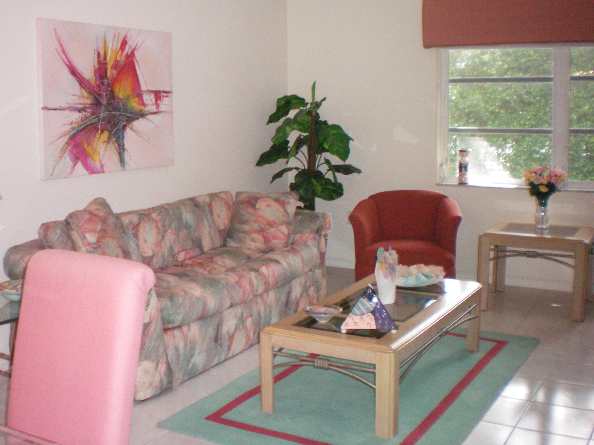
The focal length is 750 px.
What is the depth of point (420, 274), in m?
4.353
